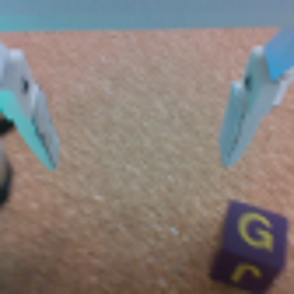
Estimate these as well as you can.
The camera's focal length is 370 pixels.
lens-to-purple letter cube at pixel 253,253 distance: 0.197 metres
